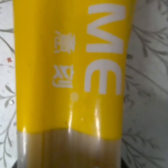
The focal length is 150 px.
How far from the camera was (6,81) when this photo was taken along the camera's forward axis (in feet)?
0.359

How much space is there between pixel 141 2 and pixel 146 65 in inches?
1.44

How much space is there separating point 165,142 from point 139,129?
0.052ft

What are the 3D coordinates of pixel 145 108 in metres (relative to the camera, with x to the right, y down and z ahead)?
(0.038, 0.014, 0.100)

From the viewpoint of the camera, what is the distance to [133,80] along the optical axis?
9.8 centimetres

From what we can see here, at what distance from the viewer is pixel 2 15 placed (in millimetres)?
103

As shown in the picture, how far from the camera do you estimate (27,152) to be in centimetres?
6.3

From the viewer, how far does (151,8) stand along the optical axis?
0.091 meters

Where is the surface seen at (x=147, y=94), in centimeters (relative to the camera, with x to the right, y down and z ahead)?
(3.9, 0.5, 9.8)

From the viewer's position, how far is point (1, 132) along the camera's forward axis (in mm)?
116

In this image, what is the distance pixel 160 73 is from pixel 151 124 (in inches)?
1.20

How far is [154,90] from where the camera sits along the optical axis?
3.84 inches

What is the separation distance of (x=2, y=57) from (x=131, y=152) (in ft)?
0.358

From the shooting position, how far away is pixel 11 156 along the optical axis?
4.62 inches

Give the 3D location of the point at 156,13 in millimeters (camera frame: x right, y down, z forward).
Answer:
(44, -40, 91)

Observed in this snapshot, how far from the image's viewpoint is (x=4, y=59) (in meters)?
0.107

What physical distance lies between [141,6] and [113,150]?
7.8 centimetres
